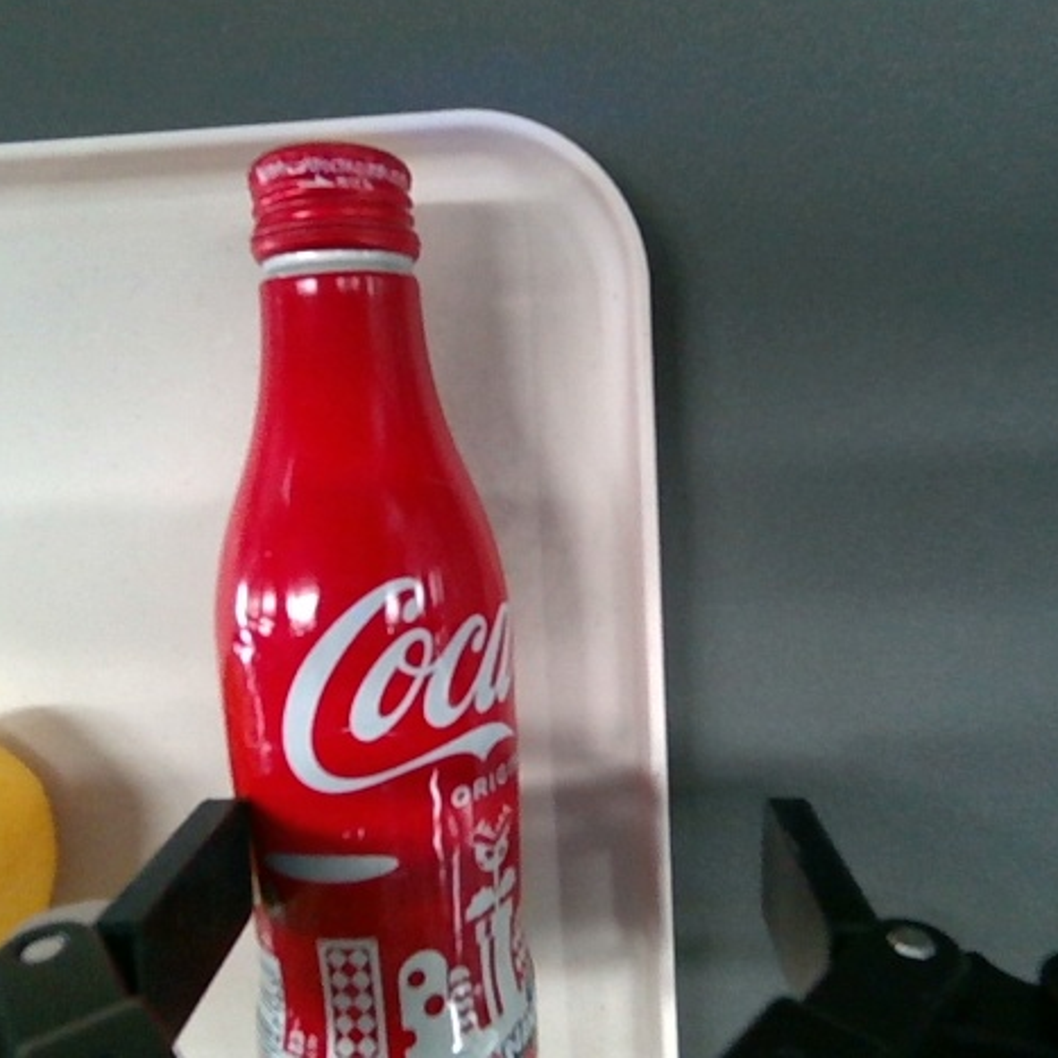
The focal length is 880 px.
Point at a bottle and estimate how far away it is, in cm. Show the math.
Location: (363, 621)
Edge pixels: (216, 614), (503, 595)
Span in pixels = √((503 - 216)² + (614 - 595)²) = 288 px
Physical span ≈ 4.6 cm
Distance = focal length · physical span / span in pixels = 880 · 4.6 / 288 = 14.1 cm
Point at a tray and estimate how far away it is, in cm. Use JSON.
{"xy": [35, 309], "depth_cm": 18.5}
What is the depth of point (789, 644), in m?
0.18
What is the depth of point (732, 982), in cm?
19.1
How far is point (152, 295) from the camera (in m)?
0.18
